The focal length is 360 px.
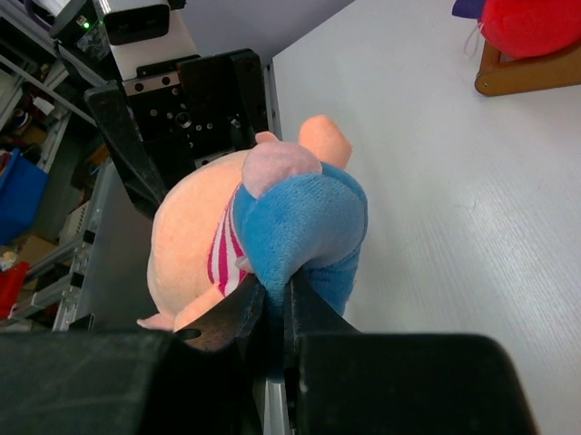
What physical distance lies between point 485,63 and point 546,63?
6.7cm

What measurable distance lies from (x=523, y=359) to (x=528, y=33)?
0.306m

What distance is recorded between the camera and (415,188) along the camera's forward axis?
43.3cm

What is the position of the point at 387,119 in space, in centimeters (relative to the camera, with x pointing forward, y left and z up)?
(51.1, -13.5, 14.4)

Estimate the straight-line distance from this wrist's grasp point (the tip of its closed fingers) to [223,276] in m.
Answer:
0.026

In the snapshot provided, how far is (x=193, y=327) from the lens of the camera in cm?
7.9

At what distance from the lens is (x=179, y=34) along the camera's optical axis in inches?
10.02

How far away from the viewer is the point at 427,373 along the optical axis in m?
0.032

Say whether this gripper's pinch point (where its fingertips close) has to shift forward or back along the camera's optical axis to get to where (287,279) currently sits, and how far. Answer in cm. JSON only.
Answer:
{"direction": "back", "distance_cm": 3.5}

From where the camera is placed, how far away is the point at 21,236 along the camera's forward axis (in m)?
2.188

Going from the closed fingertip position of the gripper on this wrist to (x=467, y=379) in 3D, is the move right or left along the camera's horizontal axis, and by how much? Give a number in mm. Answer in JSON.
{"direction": "right", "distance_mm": 21}

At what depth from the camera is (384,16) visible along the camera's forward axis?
2.029 ft

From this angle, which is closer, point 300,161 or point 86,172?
point 300,161

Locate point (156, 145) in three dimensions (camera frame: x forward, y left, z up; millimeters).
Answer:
(283, 108, 59)

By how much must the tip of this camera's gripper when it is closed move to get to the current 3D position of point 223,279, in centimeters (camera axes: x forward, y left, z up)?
(0.7, 2.5, -0.7)

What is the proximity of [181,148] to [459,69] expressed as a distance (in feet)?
1.283

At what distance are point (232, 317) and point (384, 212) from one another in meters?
0.380

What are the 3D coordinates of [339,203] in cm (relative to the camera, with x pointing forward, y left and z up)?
(12.9, -1.7, 0.6)

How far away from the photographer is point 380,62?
1.878 ft

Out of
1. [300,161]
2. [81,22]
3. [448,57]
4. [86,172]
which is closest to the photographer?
[300,161]

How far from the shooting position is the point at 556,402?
276 mm

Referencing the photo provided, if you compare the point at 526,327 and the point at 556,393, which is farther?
the point at 526,327

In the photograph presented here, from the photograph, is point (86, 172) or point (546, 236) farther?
point (86, 172)

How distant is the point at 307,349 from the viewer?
33 mm

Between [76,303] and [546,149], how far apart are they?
0.880 m

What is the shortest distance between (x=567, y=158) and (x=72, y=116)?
11.606 ft

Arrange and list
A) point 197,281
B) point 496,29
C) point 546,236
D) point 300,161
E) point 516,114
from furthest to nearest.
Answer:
1. point 516,114
2. point 496,29
3. point 546,236
4. point 197,281
5. point 300,161
